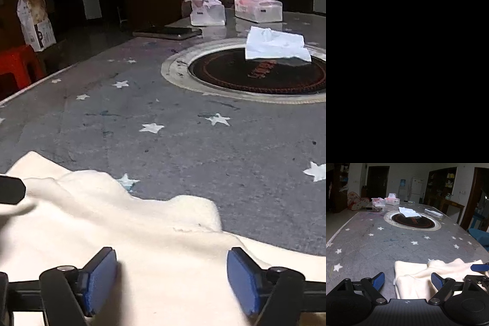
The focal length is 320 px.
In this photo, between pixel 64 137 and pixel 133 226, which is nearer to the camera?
pixel 133 226

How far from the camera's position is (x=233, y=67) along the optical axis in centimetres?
47.1

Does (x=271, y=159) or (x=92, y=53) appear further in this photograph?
(x=92, y=53)

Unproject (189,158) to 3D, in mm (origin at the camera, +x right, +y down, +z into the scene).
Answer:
(22, -4, 271)

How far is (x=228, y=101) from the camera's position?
1.167 ft

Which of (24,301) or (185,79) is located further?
(185,79)

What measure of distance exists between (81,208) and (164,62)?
368 mm

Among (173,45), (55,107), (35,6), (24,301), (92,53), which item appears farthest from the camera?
(92,53)

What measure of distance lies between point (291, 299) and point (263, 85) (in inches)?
14.58

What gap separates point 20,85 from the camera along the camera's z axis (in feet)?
5.949

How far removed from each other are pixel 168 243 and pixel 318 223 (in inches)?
4.05

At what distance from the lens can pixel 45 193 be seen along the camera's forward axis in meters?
0.217

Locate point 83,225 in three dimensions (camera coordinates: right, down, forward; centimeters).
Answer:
(-5.0, 3.9, 19.3)

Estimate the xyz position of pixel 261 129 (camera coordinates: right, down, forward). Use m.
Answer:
(0.095, -0.033, 0.299)

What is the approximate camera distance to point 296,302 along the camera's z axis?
73 mm

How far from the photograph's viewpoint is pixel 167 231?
176mm

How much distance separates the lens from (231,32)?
66.7cm

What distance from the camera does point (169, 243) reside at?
0.560 ft

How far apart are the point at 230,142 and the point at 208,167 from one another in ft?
0.136

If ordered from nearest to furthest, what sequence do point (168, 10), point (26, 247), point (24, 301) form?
1. point (24, 301)
2. point (26, 247)
3. point (168, 10)

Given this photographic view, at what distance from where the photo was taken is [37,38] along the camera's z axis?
6.587 feet

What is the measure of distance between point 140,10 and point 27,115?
3.700 m

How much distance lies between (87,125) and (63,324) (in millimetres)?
300
